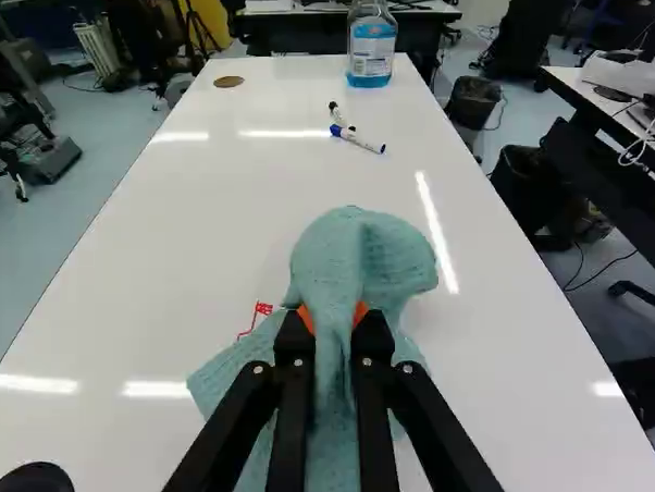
Input: Need the farther of the table seen at (178, 304) and the spot at pixel (407, 374) from the camera.
Output: table seen at (178, 304)
Input: please estimate depth for the spot at pixel (101, 333)
[inches]
Output: 10.2
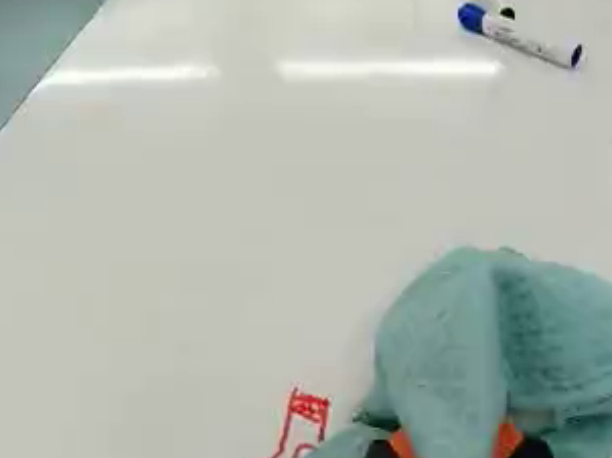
Input: Need the farther of the worktop seen at (92, 349) and the spot at pixel (590, 384) from the camera.
Output: worktop seen at (92, 349)
Input: please estimate depth for the spot at pixel (57, 11)
[inches]
Output: 115.0
